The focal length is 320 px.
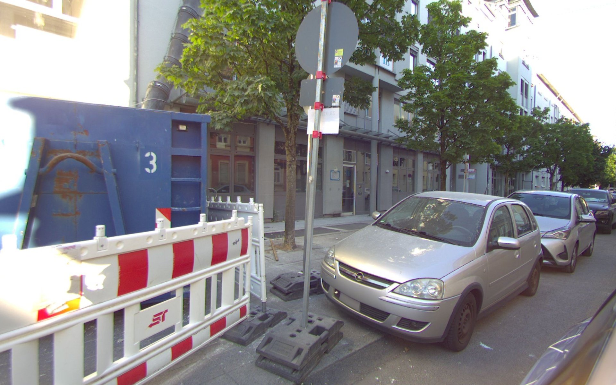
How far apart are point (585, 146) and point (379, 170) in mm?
19594

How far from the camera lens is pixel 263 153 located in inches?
438

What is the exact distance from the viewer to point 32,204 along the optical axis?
2647mm

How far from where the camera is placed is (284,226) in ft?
33.1

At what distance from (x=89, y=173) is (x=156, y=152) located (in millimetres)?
602

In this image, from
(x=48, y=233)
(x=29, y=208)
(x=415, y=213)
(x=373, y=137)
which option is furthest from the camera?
(x=373, y=137)

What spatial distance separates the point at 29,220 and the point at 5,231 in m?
0.21

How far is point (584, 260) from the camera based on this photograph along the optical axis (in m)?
7.14

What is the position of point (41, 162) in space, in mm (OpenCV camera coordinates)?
(-2199, -211, 2665)

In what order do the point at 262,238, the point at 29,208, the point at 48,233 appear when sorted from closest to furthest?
the point at 29,208 → the point at 48,233 → the point at 262,238

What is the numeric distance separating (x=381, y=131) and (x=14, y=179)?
1300 cm

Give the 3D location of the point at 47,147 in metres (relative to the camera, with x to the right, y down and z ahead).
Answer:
(-2.24, -0.35, 2.78)

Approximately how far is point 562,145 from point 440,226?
27300 millimetres

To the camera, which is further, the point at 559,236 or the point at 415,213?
the point at 559,236

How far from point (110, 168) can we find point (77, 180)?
1.12 ft

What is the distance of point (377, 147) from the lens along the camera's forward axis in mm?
16098

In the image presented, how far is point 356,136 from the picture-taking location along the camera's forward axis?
1438cm

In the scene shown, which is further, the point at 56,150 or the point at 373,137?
the point at 373,137

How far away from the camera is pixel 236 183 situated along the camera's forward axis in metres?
10.7

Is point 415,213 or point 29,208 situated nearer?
point 29,208

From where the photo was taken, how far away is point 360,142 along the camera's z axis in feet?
49.8

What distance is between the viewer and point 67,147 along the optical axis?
9.45 ft

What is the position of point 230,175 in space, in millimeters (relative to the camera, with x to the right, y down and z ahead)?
(-2407, -439, 10474)
